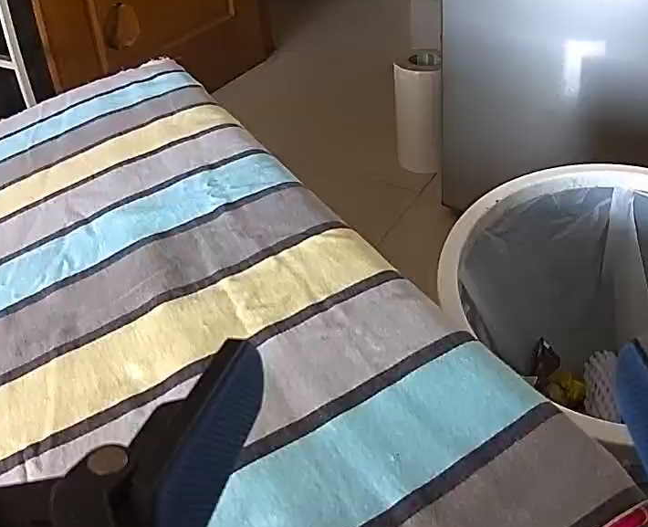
distance camera the point at (x=276, y=442)
Use centimeters. It's 21.2 cm away.
distance the striped tablecloth at (x=35, y=263) and the paper roll at (x=418, y=108)
Use centimeters. About 93.9 cm.
How far back from the lens is the point at (x=521, y=267) in centimeters? 40.4 cm or so.
Which one is deeper in the image, the striped tablecloth at (x=35, y=263) or the paper roll at (x=418, y=108)? The paper roll is farther.
distance camera the point at (x=540, y=519)
Use centimeters. 16.9 cm or so.
Say the depth of the point at (x=417, y=180). Use centimeters. Roughly 120.5 cm.
which is nearer, the point at (x=435, y=91) or the point at (x=557, y=73) The point at (x=557, y=73) is closer to the camera.
